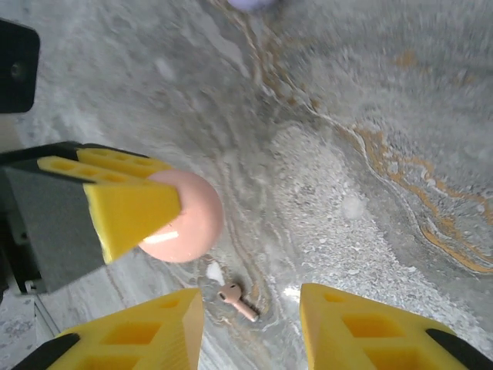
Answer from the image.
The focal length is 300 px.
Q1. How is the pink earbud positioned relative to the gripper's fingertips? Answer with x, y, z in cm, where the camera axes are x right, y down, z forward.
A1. [-0.8, 4.8, 12.2]

